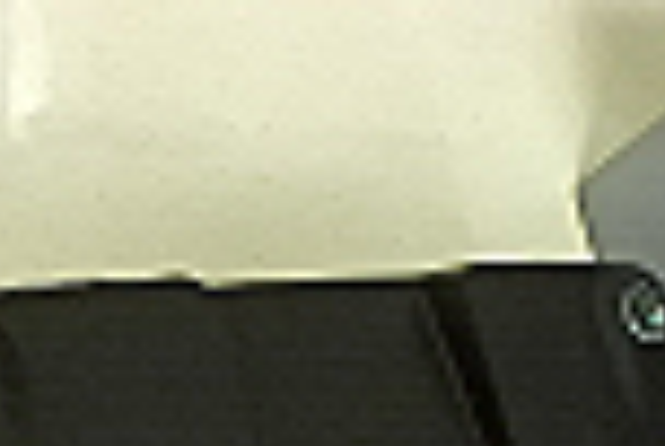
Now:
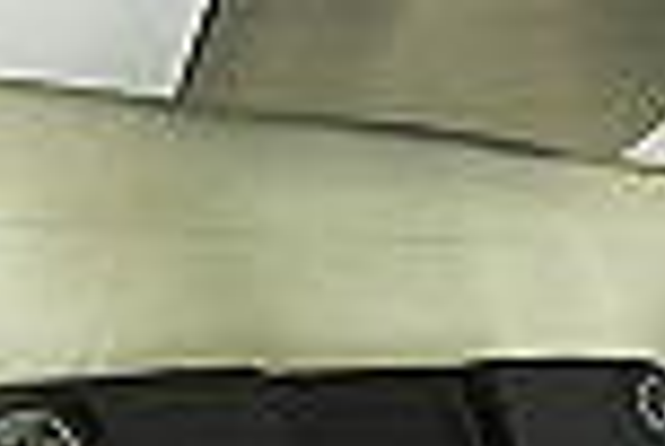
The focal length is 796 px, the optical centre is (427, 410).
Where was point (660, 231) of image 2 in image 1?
hidden
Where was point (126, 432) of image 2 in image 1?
[41, 354]
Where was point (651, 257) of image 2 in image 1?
hidden
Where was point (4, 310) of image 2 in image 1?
out of view
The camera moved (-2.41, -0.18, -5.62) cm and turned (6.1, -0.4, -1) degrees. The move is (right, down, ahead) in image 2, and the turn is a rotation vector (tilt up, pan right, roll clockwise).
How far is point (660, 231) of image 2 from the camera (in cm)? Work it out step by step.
Same point in image 1: hidden, so can't triangulate
Depth: about 129.1 cm
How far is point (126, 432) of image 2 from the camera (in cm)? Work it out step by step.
Same point in image 1: (41, 354)
Lens distortion: small
Without the rotation = (41, 354) rotated by (-6.1, 0.4, 1) degrees = (49, 432)
Parallax in x = 49 - 126 = -77 px
Pixels from centre = 49 - 427 = -378 px
Depth = (focal length * move right - pixels from centre * move ahead) / parallax = (796 * (-2.41) - (-378) * (-5.62)) / (-77) = (-1918.36 - 2124.36) / (-77) = -4042.72 / (-77) = 52.5 cm
